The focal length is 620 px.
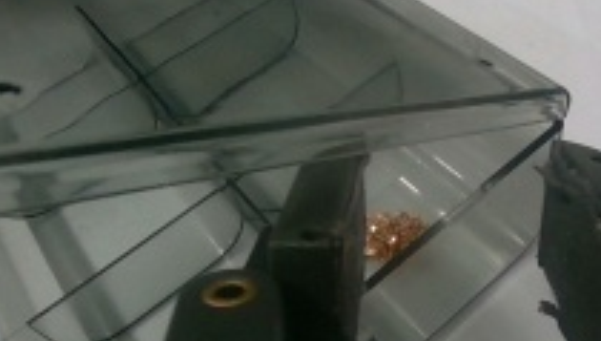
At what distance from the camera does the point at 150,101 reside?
0.236 meters

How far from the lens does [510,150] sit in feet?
0.400

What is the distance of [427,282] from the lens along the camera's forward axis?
16.3 cm

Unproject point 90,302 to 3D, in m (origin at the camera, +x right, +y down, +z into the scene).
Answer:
(-0.059, 0.038, 0.188)

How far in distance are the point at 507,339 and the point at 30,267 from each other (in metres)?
0.143

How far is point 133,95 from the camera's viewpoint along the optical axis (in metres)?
0.241

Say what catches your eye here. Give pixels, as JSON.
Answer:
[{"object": "clear compartment box", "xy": [161, 24]}]

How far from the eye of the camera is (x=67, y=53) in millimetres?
255

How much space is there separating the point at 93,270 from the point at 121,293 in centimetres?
1.4

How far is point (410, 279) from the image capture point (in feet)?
0.543

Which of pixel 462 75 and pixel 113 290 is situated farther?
pixel 113 290

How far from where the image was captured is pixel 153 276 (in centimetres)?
18.8

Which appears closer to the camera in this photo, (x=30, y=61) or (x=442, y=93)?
(x=442, y=93)

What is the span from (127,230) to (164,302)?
3.1cm

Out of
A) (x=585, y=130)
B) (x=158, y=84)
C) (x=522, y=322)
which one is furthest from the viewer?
(x=158, y=84)

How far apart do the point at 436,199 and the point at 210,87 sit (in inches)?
3.86

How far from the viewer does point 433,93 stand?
0.570 feet

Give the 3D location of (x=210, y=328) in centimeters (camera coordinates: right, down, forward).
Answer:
(-0.9, 1.6, 6.6)
